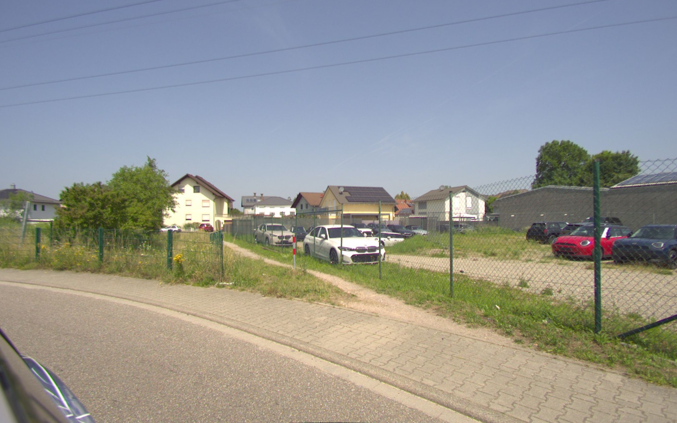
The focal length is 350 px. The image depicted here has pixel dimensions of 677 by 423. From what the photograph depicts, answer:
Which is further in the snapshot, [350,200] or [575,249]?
[350,200]

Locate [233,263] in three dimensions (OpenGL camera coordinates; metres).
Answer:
(-2.67, -1.39, -9.37)

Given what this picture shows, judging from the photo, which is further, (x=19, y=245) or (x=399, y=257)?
(x=399, y=257)

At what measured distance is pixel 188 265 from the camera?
7.98 meters

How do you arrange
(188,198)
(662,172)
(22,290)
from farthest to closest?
(188,198) → (662,172) → (22,290)

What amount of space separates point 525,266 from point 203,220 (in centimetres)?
6558

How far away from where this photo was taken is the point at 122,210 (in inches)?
854

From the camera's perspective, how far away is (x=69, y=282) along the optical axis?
7757 millimetres

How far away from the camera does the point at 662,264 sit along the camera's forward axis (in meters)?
11.2

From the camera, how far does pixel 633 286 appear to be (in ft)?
28.7

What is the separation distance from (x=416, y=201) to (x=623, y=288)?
59245 millimetres

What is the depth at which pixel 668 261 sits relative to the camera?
11642mm

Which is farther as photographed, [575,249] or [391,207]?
[391,207]

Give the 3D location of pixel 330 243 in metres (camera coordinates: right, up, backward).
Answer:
(-0.08, -1.13, -12.25)

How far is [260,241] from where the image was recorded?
78.9 feet

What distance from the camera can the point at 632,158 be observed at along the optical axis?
6971cm

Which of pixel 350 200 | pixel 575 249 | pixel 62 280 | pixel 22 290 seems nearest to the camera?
pixel 22 290

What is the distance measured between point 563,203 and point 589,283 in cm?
3405

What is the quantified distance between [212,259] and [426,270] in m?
6.26

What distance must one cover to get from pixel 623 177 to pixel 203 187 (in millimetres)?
80637

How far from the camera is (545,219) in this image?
3980 cm

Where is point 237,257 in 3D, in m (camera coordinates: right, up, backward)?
(-2.72, -1.29, -9.92)

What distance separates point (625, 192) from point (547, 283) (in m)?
31.9
